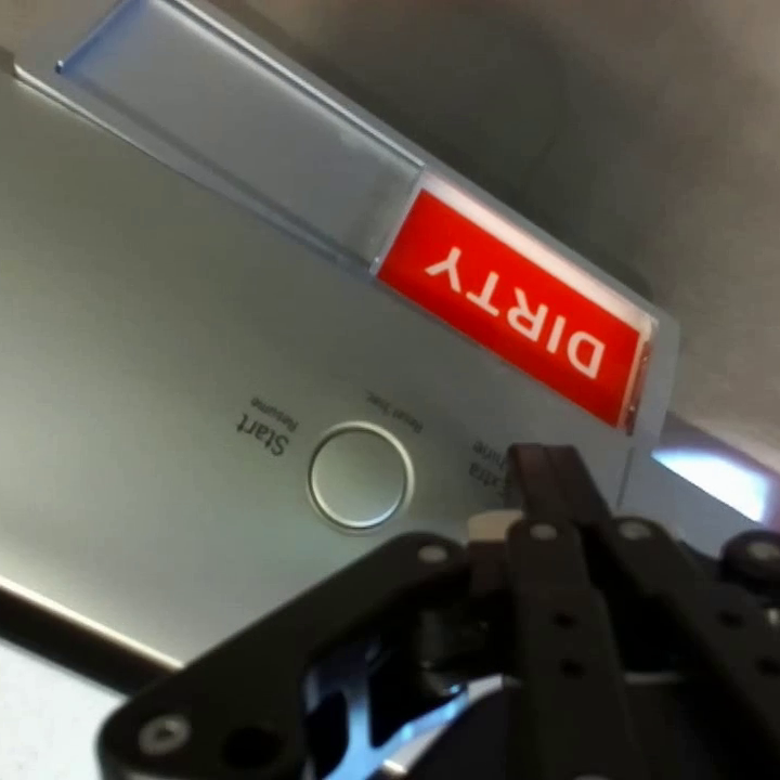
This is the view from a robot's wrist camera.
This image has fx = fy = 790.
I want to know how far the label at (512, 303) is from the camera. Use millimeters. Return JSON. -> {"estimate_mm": 210}
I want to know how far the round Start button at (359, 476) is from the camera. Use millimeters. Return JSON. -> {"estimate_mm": 166}
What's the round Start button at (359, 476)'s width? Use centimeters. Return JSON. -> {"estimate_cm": 2.3}
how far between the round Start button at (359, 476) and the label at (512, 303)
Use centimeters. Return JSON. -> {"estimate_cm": 7.1}
